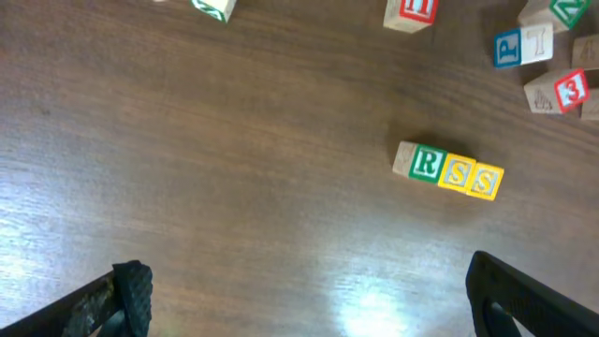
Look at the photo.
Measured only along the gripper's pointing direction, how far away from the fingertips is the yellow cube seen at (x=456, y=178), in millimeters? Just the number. 166
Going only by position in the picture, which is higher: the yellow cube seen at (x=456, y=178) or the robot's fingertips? the yellow cube seen at (x=456, y=178)
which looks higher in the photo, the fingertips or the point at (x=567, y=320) the fingertips
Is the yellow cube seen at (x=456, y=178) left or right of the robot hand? right
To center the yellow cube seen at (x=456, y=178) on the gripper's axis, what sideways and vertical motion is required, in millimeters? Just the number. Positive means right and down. [139, 53]
